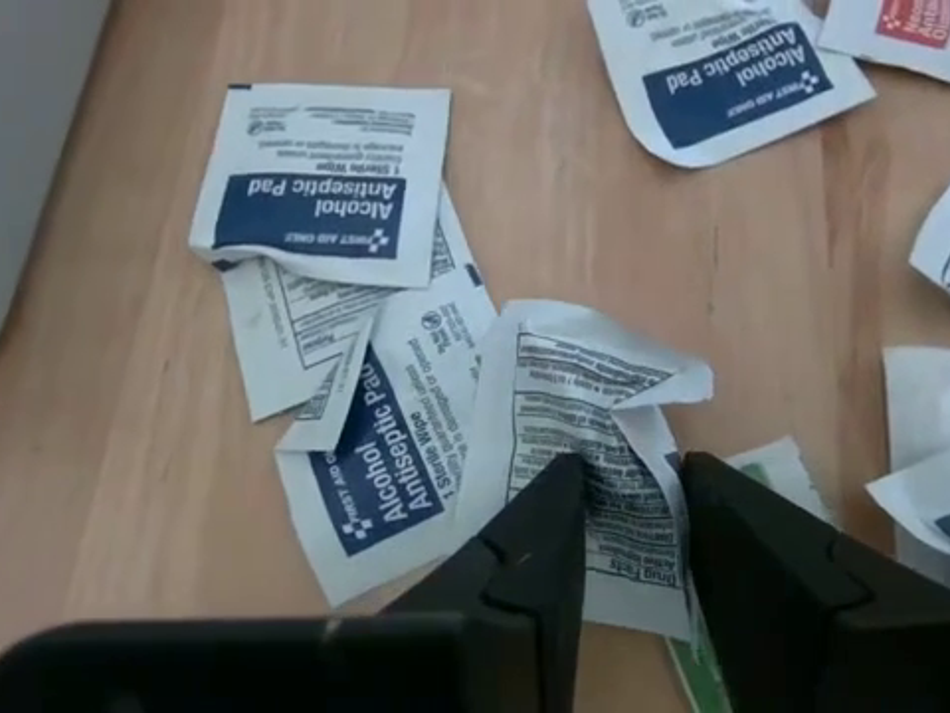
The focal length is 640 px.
How wide is the white printed packet located at (319, 195) from the gripper's point of view?
2.0 inches
